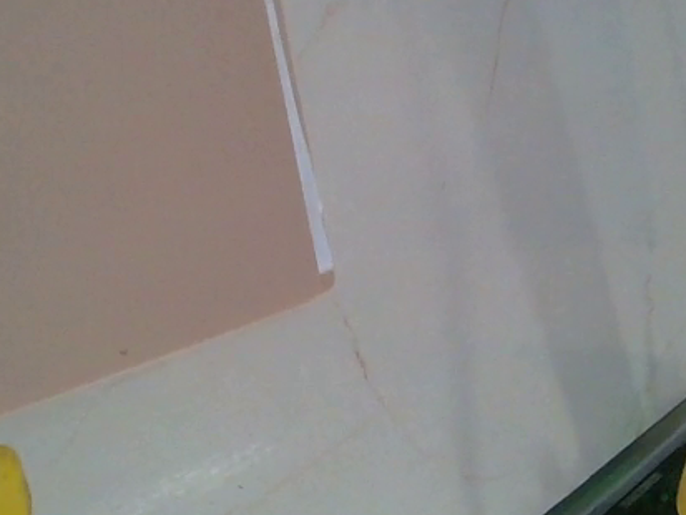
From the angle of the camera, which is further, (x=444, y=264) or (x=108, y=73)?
(x=444, y=264)

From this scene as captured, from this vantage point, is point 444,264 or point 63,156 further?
point 444,264

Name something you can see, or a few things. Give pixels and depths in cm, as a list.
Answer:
- folder (25, 102): 19.4 cm
- rail (640, 467): 40.3 cm
- files (291, 102): 25.3 cm

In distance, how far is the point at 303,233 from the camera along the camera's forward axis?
10.08 inches

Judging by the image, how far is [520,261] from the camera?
1.112 feet

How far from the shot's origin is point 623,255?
0.400m

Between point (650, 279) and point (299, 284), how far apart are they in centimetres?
27.0

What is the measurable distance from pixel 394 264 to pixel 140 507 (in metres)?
0.137

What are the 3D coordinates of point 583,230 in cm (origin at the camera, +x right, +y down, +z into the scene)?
(13.8, -1.6, 37.4)

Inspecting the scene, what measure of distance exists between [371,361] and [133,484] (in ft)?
0.347

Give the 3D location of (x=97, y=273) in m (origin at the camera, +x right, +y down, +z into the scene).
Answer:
(-0.078, 0.005, 0.208)

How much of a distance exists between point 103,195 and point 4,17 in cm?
6.0

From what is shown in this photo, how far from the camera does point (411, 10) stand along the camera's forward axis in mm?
292

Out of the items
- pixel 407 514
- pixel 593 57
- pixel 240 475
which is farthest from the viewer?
pixel 593 57

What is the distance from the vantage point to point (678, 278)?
443mm

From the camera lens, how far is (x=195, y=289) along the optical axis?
22.8 cm

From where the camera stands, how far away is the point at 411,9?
29.2 cm

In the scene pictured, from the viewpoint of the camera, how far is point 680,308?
444mm
